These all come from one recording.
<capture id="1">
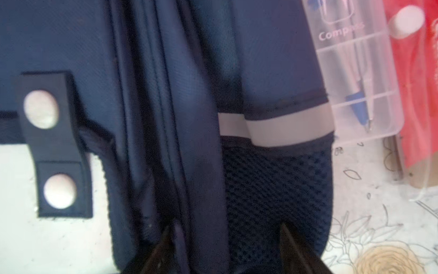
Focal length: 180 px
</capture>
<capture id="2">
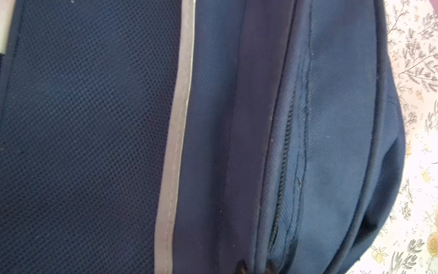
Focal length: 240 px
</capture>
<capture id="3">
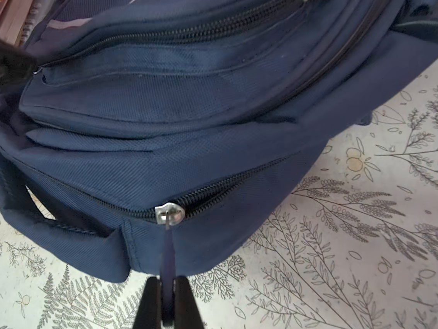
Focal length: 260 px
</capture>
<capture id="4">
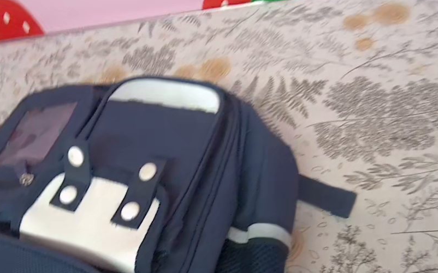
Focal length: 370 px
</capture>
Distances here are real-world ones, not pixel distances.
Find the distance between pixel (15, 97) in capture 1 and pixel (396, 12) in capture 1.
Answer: About 18.7 cm
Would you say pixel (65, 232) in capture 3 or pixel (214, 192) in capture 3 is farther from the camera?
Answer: Pixel (65, 232) in capture 3
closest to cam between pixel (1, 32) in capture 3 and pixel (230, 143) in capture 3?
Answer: Pixel (230, 143) in capture 3
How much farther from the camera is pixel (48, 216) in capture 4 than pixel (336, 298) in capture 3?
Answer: 7.0 cm
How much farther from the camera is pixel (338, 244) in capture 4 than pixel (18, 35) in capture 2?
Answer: 16.9 cm
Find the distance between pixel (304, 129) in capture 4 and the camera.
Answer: About 39.8 cm
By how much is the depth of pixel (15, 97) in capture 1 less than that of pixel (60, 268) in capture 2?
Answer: 4.8 cm
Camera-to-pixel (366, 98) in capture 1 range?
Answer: About 9.1 cm
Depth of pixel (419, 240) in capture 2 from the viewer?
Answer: About 28.5 cm
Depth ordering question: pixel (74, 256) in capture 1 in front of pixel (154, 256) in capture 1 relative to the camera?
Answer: Nope
